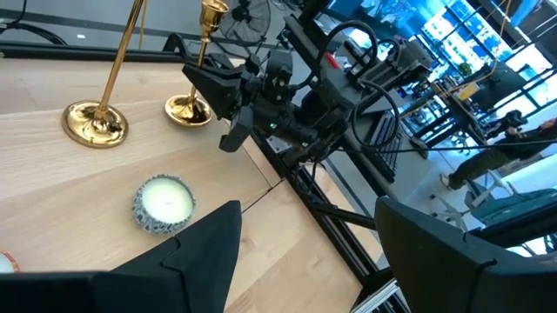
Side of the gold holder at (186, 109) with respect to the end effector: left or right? Pretty sure it's left.
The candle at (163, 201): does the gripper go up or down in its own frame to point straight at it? It's down.
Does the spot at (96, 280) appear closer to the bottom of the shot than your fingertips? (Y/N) Y.
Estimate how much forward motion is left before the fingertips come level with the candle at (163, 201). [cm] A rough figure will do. Approximately 17 cm.
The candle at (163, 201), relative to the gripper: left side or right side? Left, no doubt.
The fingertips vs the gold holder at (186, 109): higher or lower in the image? The fingertips are lower in the image.
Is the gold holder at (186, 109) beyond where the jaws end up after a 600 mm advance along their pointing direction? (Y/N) N.
